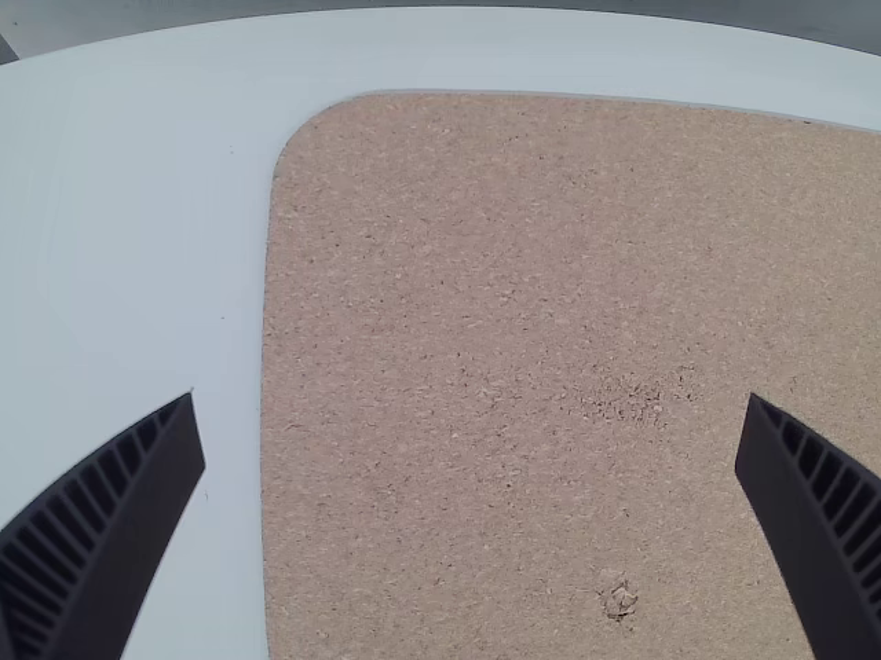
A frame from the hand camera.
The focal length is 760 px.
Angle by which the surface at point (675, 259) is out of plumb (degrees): 89°
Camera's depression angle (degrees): 78°
